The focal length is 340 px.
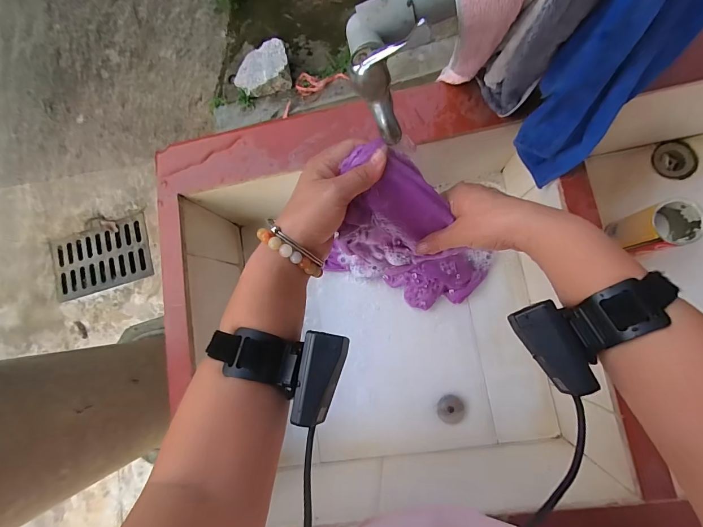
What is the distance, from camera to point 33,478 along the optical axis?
53.7 cm

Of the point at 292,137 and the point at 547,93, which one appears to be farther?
the point at 292,137

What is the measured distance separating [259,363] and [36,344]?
6.017 ft

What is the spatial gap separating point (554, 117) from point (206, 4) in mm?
1659

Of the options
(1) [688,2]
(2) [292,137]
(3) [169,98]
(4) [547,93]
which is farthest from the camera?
(3) [169,98]

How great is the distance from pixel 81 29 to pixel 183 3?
1.636 ft

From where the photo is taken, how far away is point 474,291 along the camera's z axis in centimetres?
59.0

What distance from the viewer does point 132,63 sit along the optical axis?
1.568 m

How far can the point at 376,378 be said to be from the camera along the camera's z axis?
0.601m

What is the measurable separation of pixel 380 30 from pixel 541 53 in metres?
0.161

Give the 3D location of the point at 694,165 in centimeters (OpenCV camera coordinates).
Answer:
(57.4, -16.4, 57.4)

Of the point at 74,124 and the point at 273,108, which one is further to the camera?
the point at 74,124

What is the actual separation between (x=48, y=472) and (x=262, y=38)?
1550 mm

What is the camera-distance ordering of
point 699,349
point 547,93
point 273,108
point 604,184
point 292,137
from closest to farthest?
point 699,349 → point 547,93 → point 292,137 → point 604,184 → point 273,108

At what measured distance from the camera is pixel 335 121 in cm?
48.5

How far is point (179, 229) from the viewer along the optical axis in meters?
0.495

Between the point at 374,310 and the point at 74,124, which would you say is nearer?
the point at 374,310

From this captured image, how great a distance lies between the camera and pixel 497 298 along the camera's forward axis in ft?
1.927

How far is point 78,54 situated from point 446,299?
2.045m

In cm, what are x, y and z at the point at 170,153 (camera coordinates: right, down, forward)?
(-27.4, -16.6, 51.9)

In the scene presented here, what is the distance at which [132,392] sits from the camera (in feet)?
2.438

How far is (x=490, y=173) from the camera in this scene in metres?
0.616

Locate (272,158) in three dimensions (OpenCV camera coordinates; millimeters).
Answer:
(-113, -150, 491)
